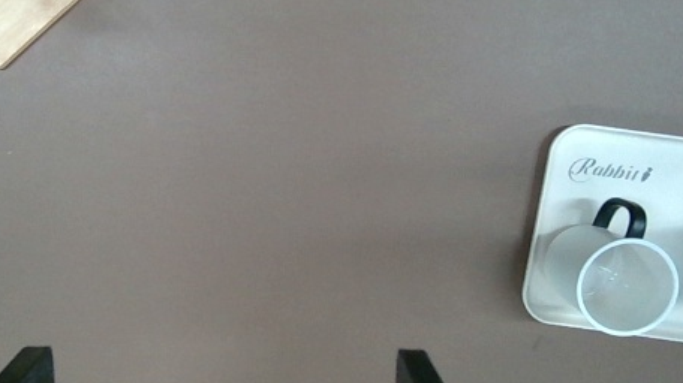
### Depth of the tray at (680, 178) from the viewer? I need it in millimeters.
618mm or so.

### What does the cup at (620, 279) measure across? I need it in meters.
0.095m or so.

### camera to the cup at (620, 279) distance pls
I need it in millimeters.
The cup at (620, 279) sits about 624mm away.

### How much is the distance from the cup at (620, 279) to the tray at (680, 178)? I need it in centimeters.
Close to 12.5cm.

